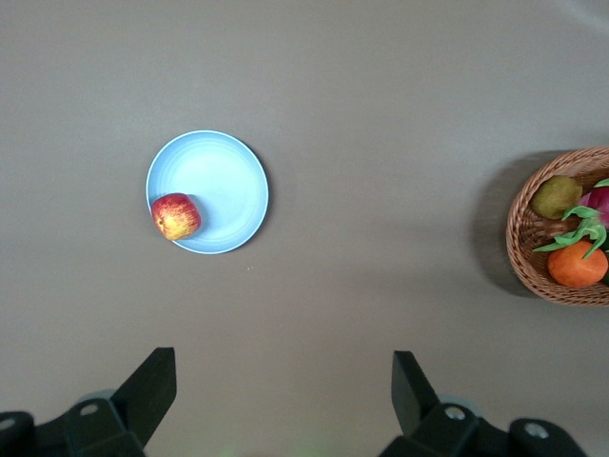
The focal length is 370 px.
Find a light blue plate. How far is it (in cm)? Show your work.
Location: (207, 166)
Endpoints: (170, 141), (246, 241)
Apparent size = √((246 − 170)² + (241 − 141)²) = 126 px
Real size ≈ 20.1 cm
Depth = focal length × real size ÷ apparent size = 370 × 20.1 ÷ 126 = 59.0 cm
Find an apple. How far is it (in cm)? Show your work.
Location: (176, 216)
Endpoints: (166, 195), (186, 235)
Apparent size = √((186 − 166)² + (235 − 195)²) = 45 px
Real size ≈ 6.9 cm
Depth = focal length × real size ÷ apparent size = 370 × 6.9 ÷ 45 = 56.7 cm
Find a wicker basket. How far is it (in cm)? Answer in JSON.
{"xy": [529, 232], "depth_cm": 58.7}
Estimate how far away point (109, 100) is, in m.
0.595
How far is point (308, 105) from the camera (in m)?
0.592
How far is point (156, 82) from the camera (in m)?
0.590
